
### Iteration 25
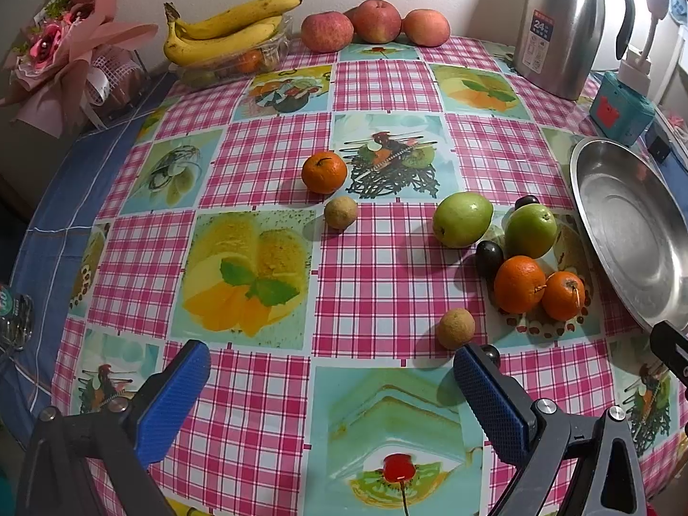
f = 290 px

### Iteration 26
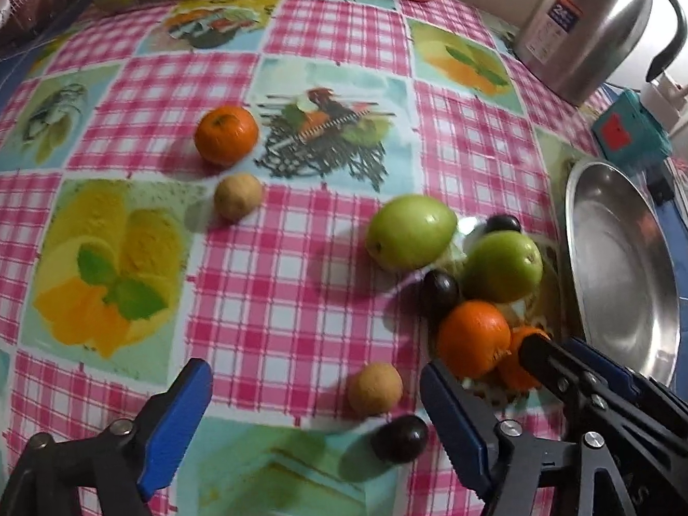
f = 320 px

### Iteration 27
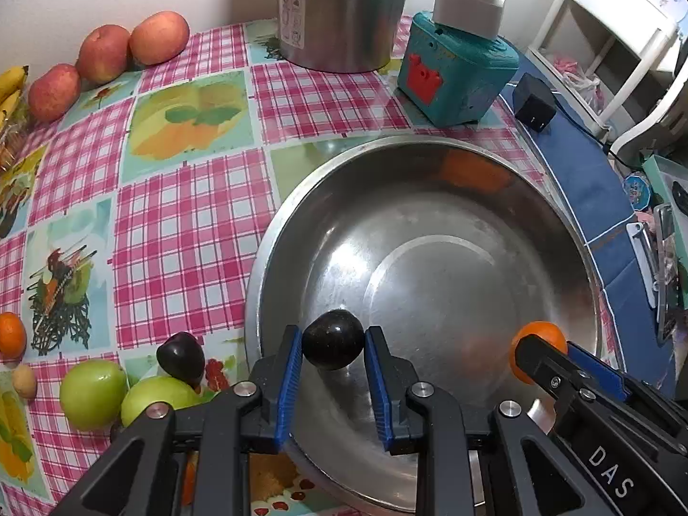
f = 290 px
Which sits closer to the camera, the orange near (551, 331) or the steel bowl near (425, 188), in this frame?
The orange
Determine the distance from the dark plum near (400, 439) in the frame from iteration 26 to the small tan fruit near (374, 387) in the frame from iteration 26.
About 28 millimeters
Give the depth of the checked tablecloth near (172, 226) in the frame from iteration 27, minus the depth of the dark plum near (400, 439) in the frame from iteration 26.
49 millimeters
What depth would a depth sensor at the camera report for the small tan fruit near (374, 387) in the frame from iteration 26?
About 132 millimeters
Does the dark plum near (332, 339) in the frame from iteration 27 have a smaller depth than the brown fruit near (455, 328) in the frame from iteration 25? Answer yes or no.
Yes
